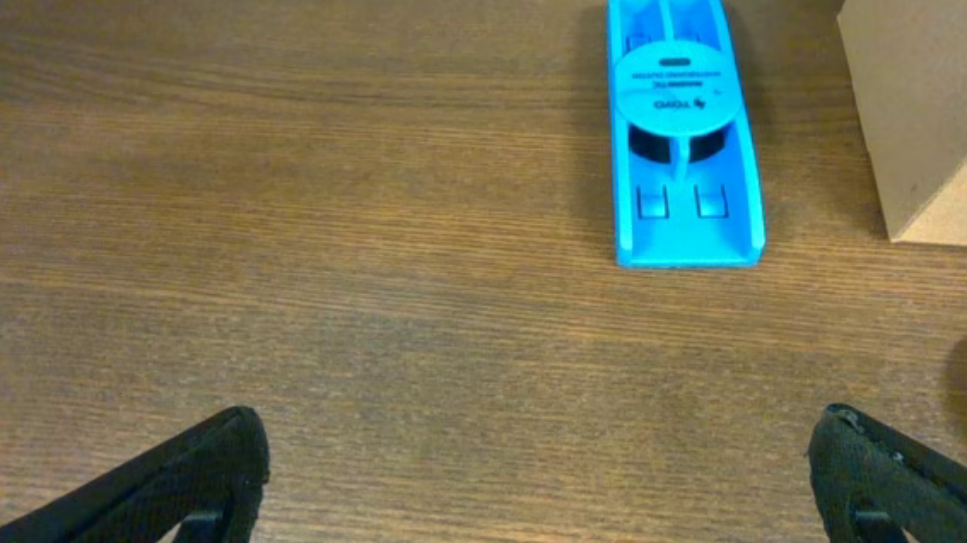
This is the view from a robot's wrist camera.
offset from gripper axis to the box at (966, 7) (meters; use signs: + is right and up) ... 0.133, 0.061
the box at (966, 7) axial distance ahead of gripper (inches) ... 4.6
